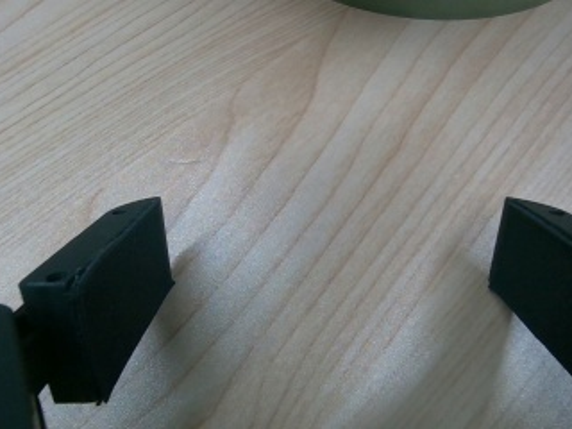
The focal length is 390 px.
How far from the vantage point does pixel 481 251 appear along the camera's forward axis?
4.03 inches

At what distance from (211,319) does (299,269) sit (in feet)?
0.083

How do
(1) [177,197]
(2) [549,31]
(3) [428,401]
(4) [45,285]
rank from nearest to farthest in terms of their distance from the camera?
(4) [45,285]
(3) [428,401]
(1) [177,197]
(2) [549,31]

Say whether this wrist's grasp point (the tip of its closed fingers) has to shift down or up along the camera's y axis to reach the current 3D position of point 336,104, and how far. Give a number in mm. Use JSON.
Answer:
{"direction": "up", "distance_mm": 43}

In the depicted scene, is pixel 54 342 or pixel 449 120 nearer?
pixel 54 342

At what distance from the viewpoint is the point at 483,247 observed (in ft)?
0.337

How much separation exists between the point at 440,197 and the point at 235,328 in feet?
0.220

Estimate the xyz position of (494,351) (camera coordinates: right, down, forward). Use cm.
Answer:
(5.0, 3.3, 9.1)

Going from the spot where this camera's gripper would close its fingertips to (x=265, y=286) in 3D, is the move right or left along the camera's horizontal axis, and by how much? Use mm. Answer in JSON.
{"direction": "left", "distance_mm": 19}

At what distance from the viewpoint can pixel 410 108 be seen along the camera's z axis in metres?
0.123

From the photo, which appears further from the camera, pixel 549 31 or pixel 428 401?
pixel 549 31

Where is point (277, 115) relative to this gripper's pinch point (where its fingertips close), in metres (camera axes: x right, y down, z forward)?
(-0.016, -0.039, 0.011)

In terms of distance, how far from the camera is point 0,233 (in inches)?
4.31

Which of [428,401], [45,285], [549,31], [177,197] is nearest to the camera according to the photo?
[45,285]

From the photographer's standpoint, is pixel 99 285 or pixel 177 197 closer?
pixel 99 285

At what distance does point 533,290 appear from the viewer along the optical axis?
0.252 feet

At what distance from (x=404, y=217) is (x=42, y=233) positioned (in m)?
0.101

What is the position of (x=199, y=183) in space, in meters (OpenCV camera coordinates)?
(-0.025, -0.009, 0.114)

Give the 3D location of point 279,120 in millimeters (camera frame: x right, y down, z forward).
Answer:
(-2, -30, 123)

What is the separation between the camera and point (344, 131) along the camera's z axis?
120mm

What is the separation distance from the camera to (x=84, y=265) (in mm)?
63

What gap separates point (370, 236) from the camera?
0.105m

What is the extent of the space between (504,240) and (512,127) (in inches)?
2.08

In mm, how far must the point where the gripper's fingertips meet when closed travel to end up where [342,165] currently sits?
22

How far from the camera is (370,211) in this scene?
0.355ft

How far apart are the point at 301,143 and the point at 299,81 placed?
0.025m

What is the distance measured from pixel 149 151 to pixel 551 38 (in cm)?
14.4
